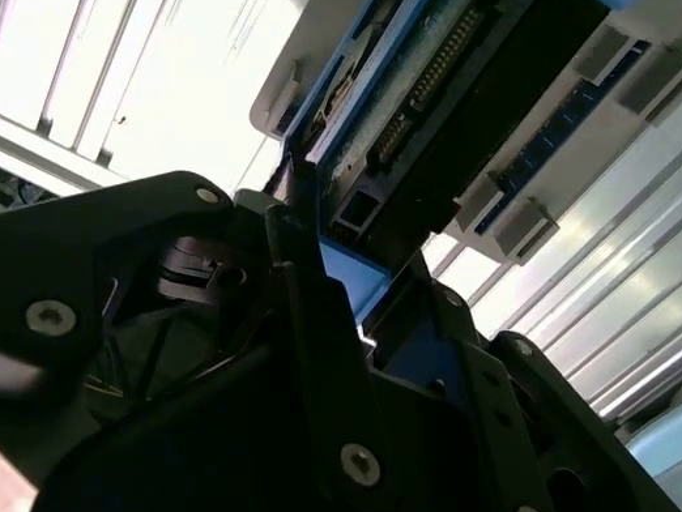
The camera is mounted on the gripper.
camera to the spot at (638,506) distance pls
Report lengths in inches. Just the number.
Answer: 3.6
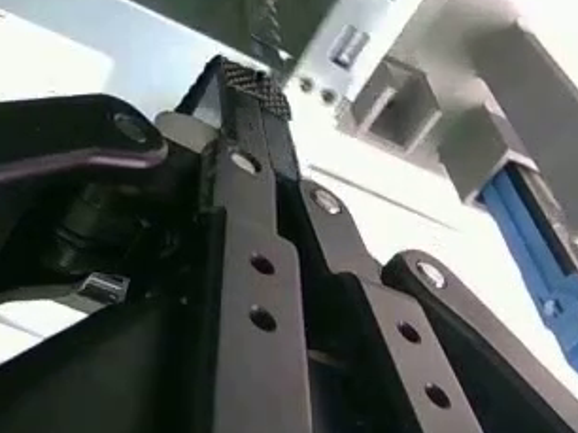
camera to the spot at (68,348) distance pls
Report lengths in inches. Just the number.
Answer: 3.2
